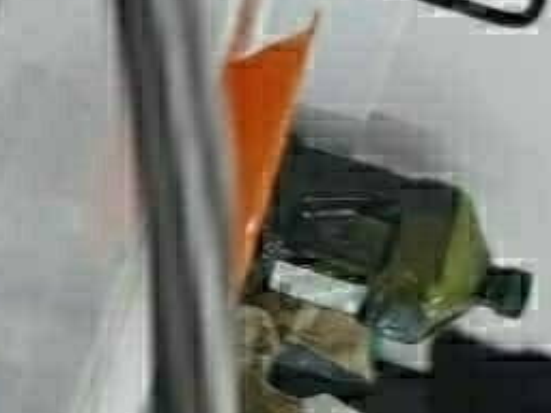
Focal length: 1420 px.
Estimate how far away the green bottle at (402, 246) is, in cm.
119.4
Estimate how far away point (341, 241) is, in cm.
116.9
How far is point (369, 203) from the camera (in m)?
1.169
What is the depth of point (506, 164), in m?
1.205
